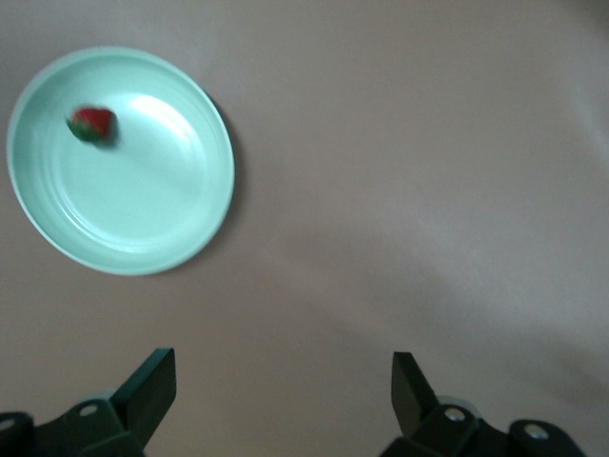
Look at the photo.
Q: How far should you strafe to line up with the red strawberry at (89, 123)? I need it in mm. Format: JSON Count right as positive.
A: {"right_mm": -177}
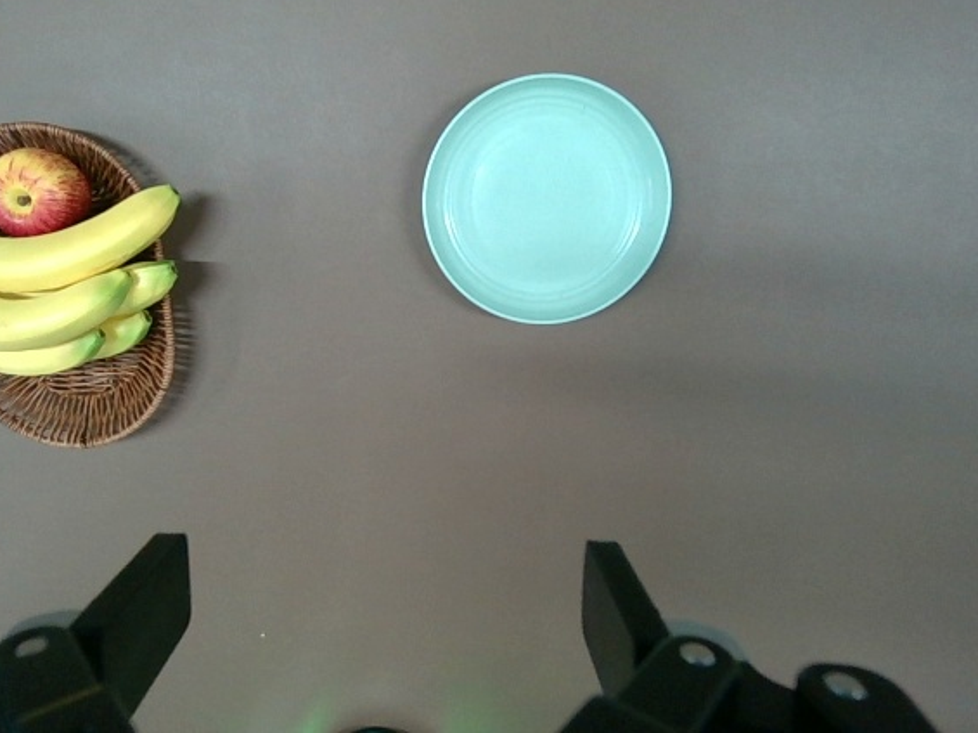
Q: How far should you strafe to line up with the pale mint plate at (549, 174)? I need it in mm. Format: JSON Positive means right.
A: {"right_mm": 109}
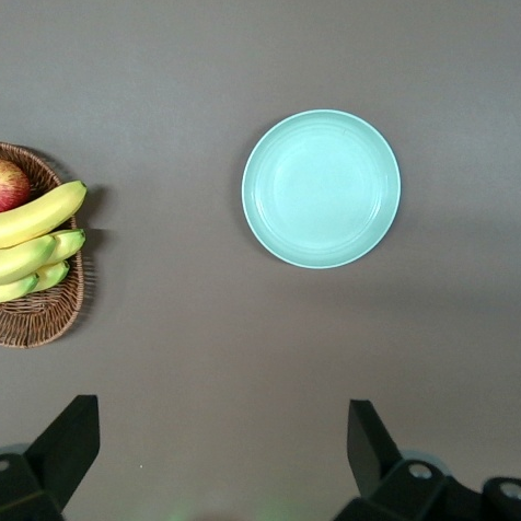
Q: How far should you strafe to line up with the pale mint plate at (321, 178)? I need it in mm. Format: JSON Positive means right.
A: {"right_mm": 101}
